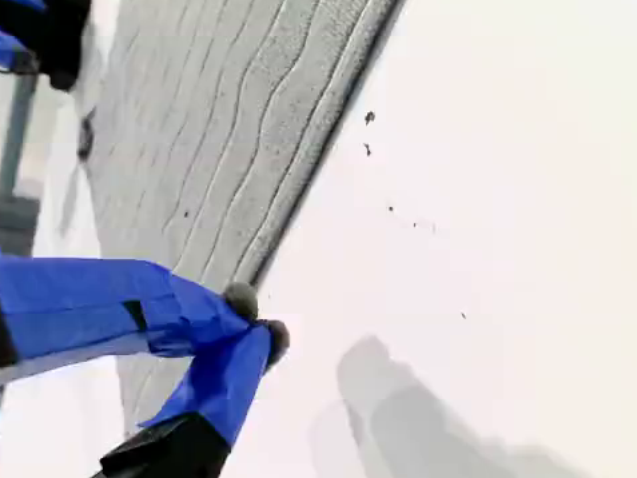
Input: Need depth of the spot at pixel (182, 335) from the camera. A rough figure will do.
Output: I'd say 11 cm.
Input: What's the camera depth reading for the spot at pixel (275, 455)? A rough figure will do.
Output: Approximately 18 cm.
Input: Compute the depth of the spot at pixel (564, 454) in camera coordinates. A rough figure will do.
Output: I'd say 10 cm.
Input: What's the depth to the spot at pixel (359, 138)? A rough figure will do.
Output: Its depth is about 17 cm.
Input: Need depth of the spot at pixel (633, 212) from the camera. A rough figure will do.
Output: I'd say 10 cm.
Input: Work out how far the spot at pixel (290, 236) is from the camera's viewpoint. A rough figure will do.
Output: 19 cm or so.
